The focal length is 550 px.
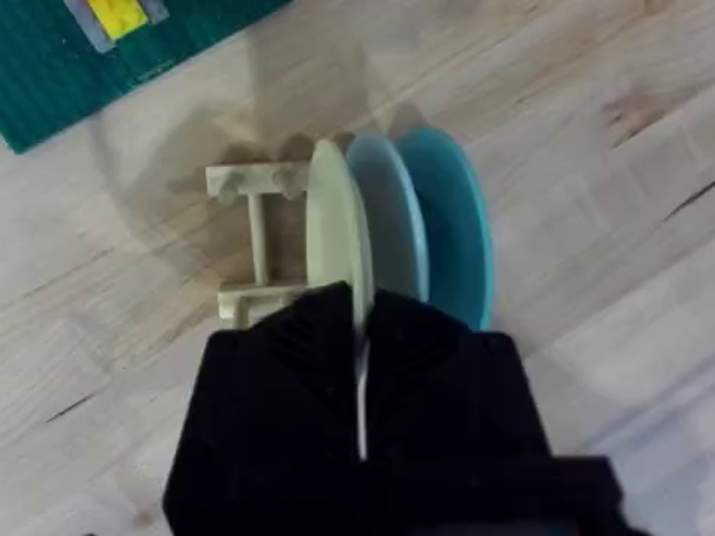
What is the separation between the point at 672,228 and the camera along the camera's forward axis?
1.153 ft

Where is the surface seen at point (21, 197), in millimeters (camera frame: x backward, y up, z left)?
(-280, 37, 173)

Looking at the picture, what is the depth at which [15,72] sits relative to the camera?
263 millimetres

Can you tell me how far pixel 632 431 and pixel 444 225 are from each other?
262 millimetres

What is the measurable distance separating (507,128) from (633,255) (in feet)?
0.399

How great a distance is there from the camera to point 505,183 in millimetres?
324

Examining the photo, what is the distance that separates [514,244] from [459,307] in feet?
0.432

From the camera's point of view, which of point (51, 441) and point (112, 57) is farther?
point (51, 441)

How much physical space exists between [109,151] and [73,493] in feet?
0.665

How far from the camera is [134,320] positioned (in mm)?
305

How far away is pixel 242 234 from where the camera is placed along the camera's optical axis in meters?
0.304

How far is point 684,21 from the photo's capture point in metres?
0.320

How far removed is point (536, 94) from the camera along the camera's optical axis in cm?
31.4

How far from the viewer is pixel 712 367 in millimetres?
384

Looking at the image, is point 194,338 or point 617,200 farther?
point 617,200

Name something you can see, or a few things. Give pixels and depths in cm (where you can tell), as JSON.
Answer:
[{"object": "turquoise plate", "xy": [452, 209], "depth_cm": 21.5}, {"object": "pale yellow plate", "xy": [329, 224]}, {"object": "light blue plate", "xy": [385, 209]}]

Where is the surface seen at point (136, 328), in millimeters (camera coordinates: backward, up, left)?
(-306, -34, 124)
